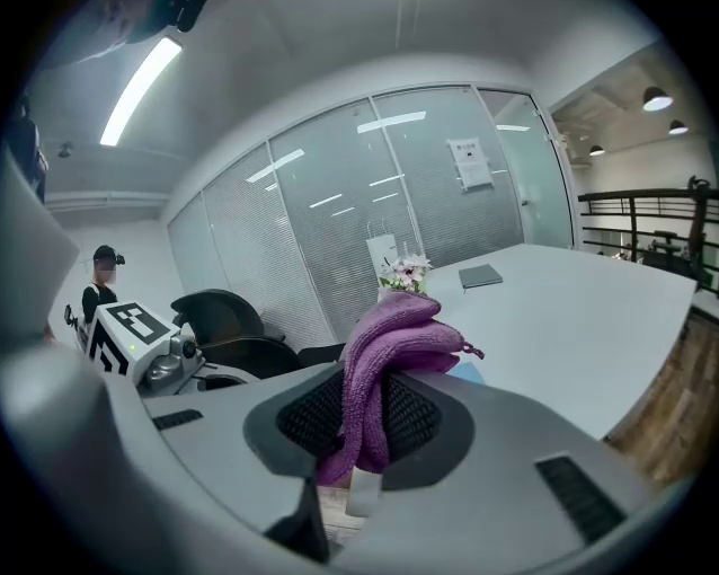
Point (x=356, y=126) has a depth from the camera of 1.26 meters.
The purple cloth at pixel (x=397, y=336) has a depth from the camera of 0.10 meters.
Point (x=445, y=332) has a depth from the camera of 0.10 meters.
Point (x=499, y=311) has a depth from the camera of 0.39 meters.
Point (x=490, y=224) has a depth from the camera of 1.35 meters.
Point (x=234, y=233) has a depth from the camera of 1.69 meters.
